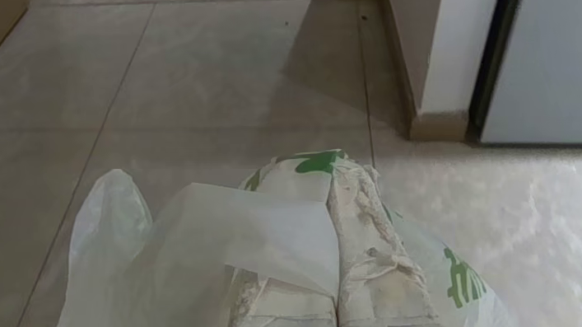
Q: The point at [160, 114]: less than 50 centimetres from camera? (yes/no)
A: No.
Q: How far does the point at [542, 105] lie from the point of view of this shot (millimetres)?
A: It's roughly 1052 millimetres from the lens.
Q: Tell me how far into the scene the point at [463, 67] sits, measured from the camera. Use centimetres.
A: Somewhere near 105 centimetres.
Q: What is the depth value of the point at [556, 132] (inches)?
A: It's 43 inches away.
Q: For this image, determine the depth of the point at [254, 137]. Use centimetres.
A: Close to 119 centimetres.
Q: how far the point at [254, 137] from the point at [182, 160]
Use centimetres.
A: Straight line: 17 centimetres.
